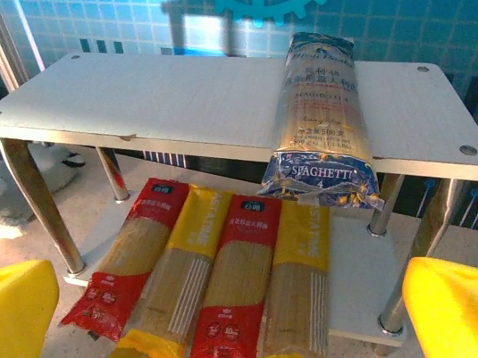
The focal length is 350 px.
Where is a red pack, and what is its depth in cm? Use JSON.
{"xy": [129, 260], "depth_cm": 51.7}
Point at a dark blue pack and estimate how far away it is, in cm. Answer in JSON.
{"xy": [320, 121], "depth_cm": 27.5}
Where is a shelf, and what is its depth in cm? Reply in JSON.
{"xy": [160, 100], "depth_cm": 38.3}
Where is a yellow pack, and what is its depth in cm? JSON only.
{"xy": [179, 272], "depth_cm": 49.8}
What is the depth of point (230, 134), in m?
0.322
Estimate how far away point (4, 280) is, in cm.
7.7
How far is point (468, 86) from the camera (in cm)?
51.2
